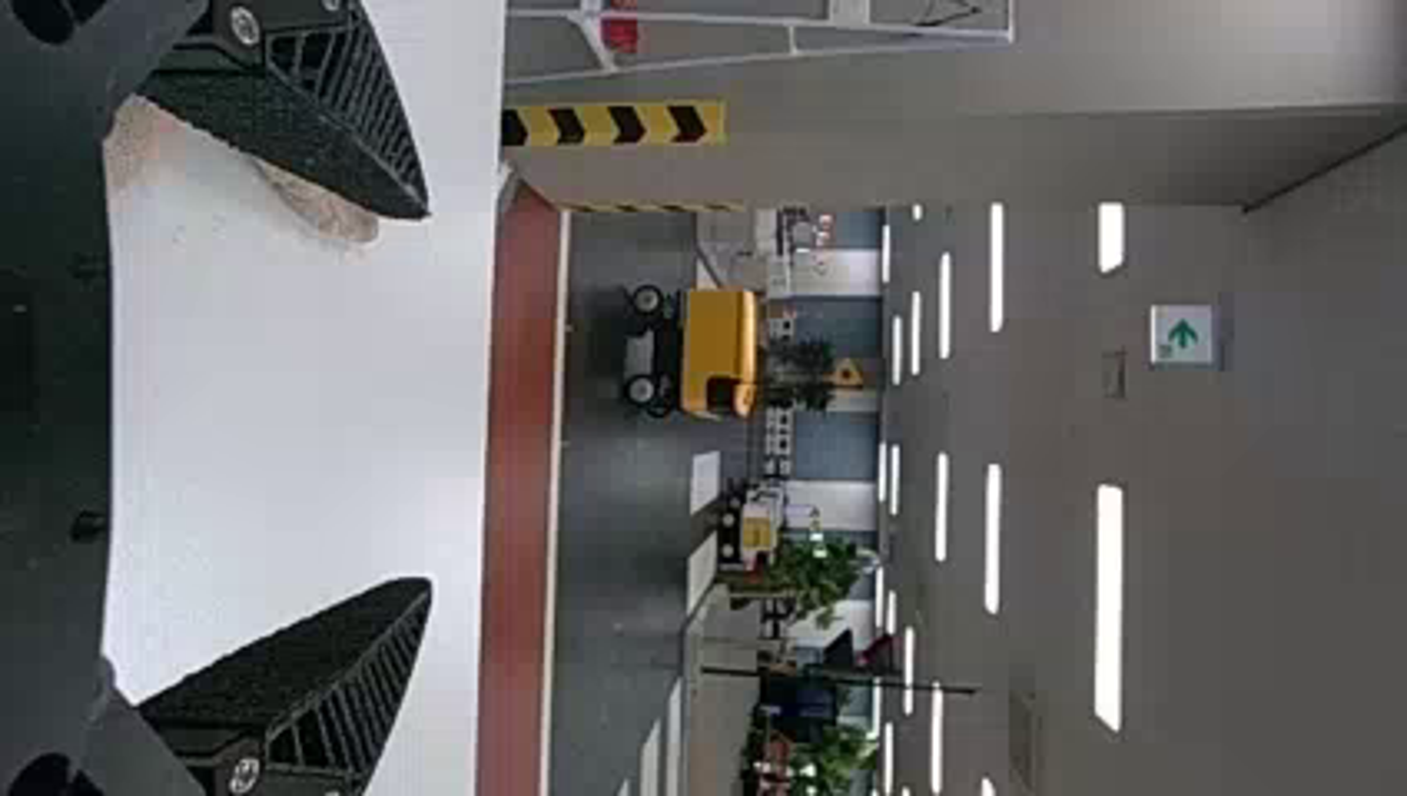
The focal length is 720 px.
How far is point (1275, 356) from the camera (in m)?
2.517
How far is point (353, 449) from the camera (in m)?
0.442
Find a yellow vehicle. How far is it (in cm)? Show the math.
Location: (691, 336)
Endpoints: (689, 414), (694, 291)
Span in pixels = sqrt((694 - 689)^2 + (414 - 291)^2) = 123 px
True span ≈ 72.0 cm
Distance from the camera = focal length * true span / span in pixels = 720 * 72.0 / 123 = 421.5 cm
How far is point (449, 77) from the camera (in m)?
0.543
